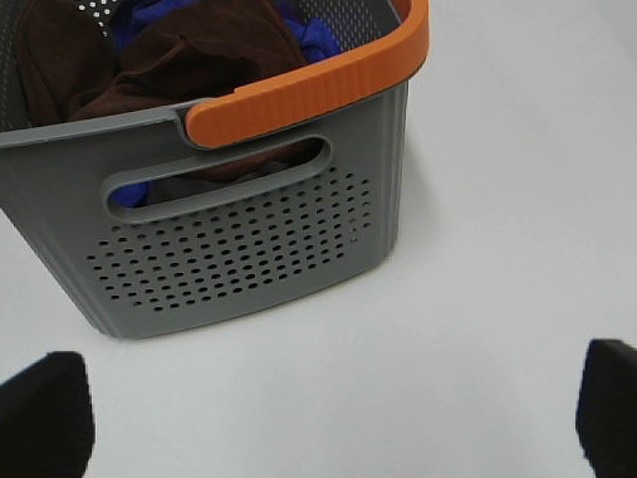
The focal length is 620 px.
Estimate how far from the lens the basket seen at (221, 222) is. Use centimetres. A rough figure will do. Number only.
35

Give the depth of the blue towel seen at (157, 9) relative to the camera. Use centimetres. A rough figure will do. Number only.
58

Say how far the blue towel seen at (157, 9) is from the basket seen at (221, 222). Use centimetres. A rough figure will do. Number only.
32

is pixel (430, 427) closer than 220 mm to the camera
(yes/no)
no

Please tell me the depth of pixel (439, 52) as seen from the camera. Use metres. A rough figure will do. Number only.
0.62

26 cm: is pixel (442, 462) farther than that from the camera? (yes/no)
yes

